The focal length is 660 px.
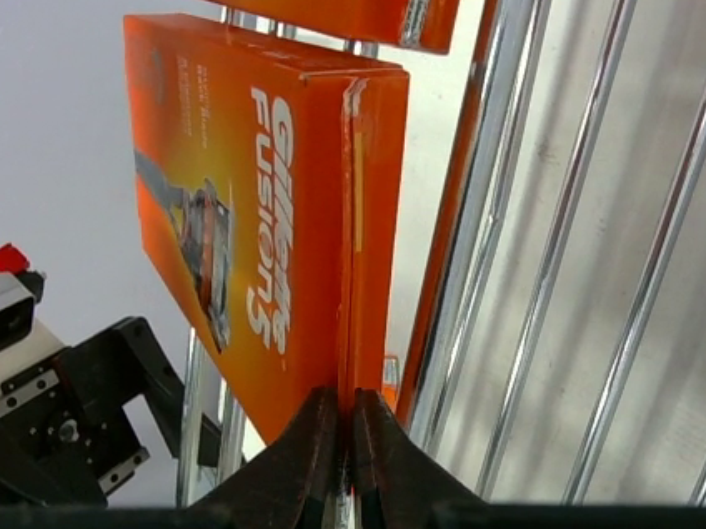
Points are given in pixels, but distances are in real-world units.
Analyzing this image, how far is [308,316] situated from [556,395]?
0.272 m

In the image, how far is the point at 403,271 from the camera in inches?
19.79

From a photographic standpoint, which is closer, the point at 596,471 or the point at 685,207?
the point at 685,207

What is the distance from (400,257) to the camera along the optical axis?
1.658 feet

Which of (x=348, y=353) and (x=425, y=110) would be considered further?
(x=425, y=110)

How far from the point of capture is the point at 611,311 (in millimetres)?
335

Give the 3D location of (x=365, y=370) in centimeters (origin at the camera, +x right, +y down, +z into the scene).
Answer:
(0.3, 2.2, 13.3)

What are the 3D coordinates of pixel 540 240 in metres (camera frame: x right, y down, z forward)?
(0.108, -0.014, 0.379)

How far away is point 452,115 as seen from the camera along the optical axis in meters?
0.451

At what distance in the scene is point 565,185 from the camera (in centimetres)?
36.1

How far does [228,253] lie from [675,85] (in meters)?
0.237

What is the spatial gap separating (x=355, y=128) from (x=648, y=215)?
9.74 inches

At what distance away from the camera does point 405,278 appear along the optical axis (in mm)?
500

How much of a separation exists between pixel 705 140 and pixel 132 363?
0.350m

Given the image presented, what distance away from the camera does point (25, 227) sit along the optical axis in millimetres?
756

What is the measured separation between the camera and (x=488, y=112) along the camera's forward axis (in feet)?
0.461

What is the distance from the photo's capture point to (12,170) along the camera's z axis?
0.732 metres

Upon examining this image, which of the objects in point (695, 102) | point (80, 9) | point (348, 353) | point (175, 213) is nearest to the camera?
point (348, 353)

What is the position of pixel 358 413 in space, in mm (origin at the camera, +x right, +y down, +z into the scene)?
(1, 29, 124)

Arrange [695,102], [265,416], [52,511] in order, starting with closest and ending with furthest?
1. [52,511]
2. [265,416]
3. [695,102]

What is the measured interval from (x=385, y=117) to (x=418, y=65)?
390 mm

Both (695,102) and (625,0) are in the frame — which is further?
(625,0)

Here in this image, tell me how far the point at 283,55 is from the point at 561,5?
0.278 metres
